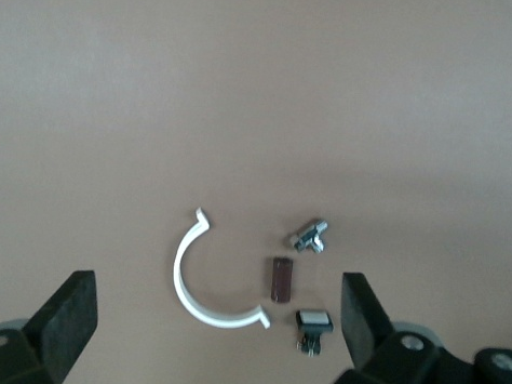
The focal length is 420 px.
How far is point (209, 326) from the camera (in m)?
0.627
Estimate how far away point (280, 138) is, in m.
0.620
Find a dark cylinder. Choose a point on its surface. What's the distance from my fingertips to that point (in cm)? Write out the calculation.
Where the fingertips would meet: pixel (219, 296), depth ≈ 16.4 cm
Dark cylinder: pixel (281, 283), depth ≈ 60.7 cm
Forward = object depth - fingertip depth = 60.7 - 16.4 = 44.3 cm
Right of the fingertips ≈ 6.3 cm
Down from the fingertips ≈ 15.0 cm
Total distance = sqrt(forward^2 + right^2 + down^2) = sqrt(44.3^2 + 6.3^2 + 15.0^2) = 47.2 cm
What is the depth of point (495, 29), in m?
0.632
